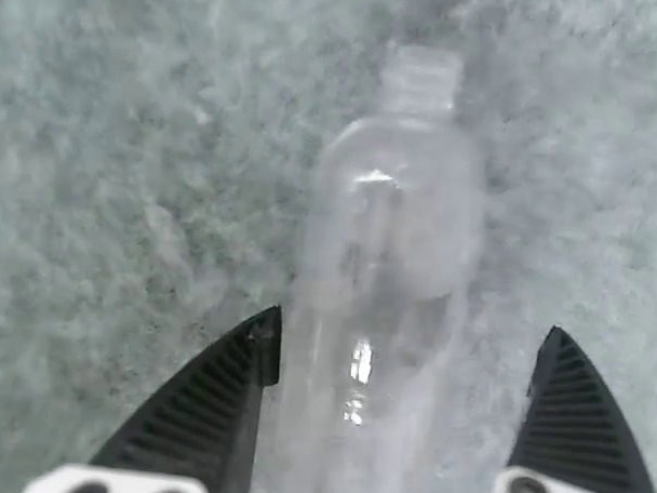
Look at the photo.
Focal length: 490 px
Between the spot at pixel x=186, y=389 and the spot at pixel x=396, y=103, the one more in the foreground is the spot at pixel x=186, y=389.
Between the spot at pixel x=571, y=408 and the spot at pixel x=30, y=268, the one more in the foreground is the spot at pixel x=571, y=408.
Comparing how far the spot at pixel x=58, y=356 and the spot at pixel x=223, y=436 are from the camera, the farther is the spot at pixel x=58, y=356.
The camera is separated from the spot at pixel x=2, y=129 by 109 mm.
